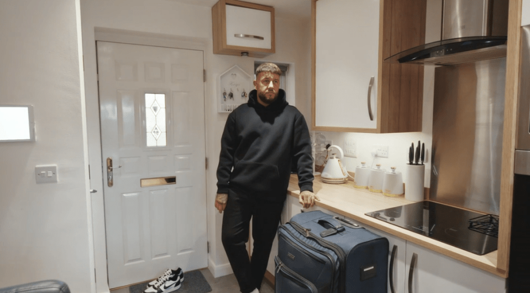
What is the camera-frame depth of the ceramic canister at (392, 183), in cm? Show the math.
Opposite edges: (392, 166), (392, 196)
Actual size across the view ~ 18.6 cm
Size in the image = 196 - 166 = 30 px
Focal length ~ 320 px
Distance = focal length * actual size / size in the image = 320 * 18.6 / 30 = 198.4 cm
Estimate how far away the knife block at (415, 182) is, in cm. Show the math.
Opposite edges: (415, 164), (414, 201)
Actual size across the view ~ 22.0 cm
Size in the image = sqrt((415 - 414)**2 + (201 - 164)**2) = 37 px
Distance = focal length * actual size / size in the image = 320 * 22.0 / 37 = 190.3 cm
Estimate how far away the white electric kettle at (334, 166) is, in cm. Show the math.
Opposite edges: (334, 145), (334, 183)
Actual size across the view ~ 29.1 cm
Size in the image = 183 - 145 = 38 px
Distance = focal length * actual size / size in the image = 320 * 29.1 / 38 = 245.1 cm
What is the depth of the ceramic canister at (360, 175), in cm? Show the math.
Opposite edges: (363, 161), (360, 188)
Actual size across the view ~ 19.0 cm
Size in the image = sqrt((363 - 360)**2 + (188 - 161)**2) = 27 px
Distance = focal length * actual size / size in the image = 320 * 19.0 / 27 = 225.2 cm
